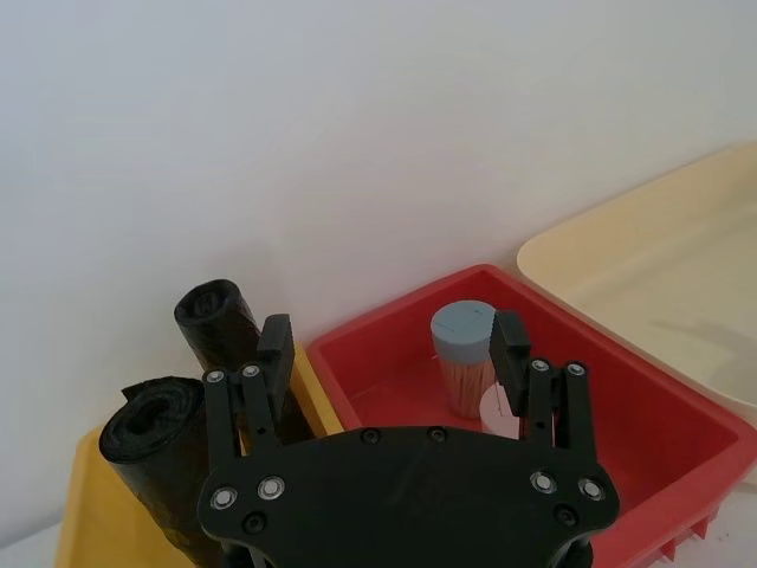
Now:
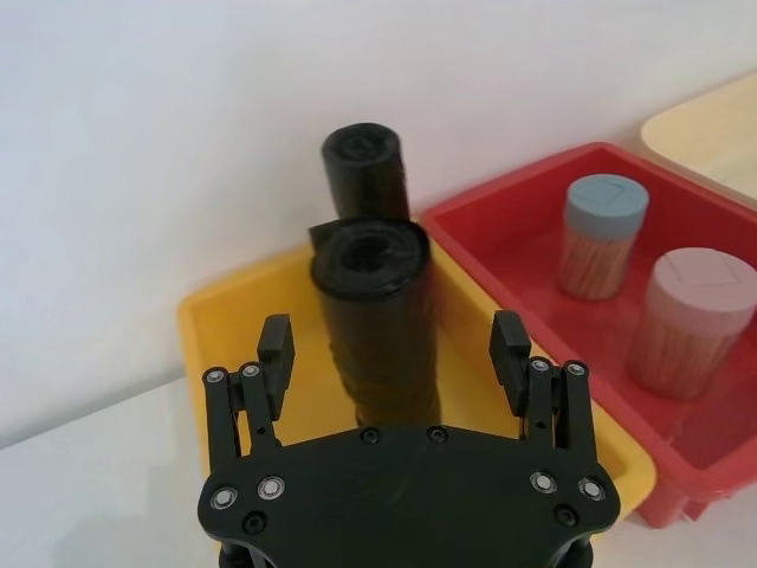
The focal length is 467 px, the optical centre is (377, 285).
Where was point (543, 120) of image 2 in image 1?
[423, 250]
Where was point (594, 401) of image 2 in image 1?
hidden
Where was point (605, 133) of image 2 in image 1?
[493, 254]
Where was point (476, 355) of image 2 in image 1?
hidden
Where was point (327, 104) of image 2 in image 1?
[202, 261]
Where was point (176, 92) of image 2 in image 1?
[61, 266]
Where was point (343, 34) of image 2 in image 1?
[207, 206]
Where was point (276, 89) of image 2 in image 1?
[152, 254]
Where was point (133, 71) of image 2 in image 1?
[20, 254]
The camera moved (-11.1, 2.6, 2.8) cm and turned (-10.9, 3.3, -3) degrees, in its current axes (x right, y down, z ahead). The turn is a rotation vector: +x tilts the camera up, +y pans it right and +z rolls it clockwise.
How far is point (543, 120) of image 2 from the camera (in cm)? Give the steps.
In image 1: (423, 250)
Lens distortion: small
With the camera's turn undone = (423, 250) rotated by (10.9, -3.3, 3) degrees = (401, 160)
Shift in x = 401 − 543 = -142 px
Pixels from centre = 401 − 377 = 24 px
Depth = (focal length × move right − pixels from centre × move ahead) / shift = (467 × (-11.1) − 24 × 2.8) / (-142) = (-5183.7 − 67.2) / (-142) = -5250.9 / (-142) = 37.0 cm
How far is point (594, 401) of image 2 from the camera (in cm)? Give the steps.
In image 1: hidden, so can't triangulate
Depth ≈ 21.6 cm
